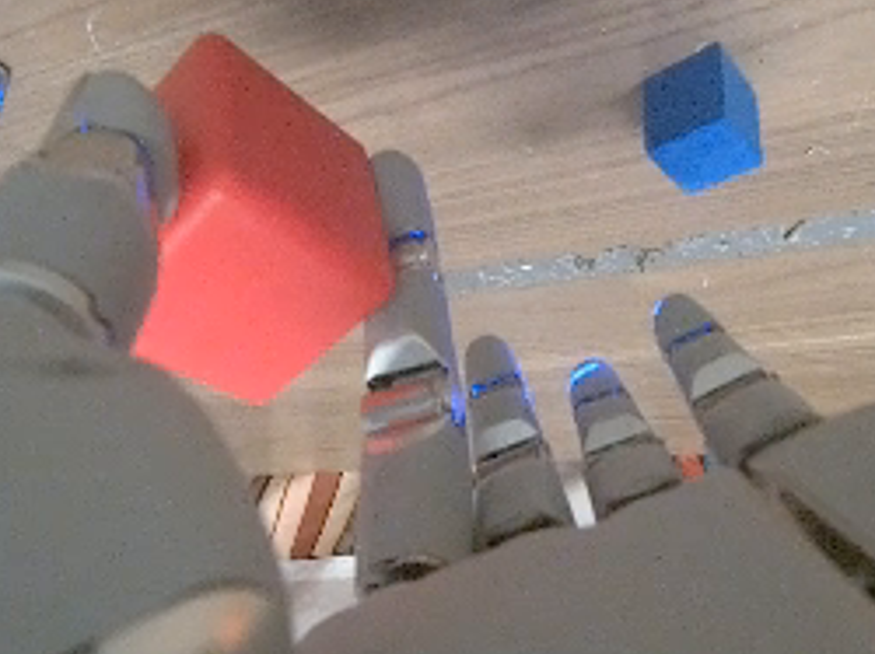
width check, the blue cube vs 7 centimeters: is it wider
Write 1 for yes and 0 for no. 0
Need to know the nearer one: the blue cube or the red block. The red block.
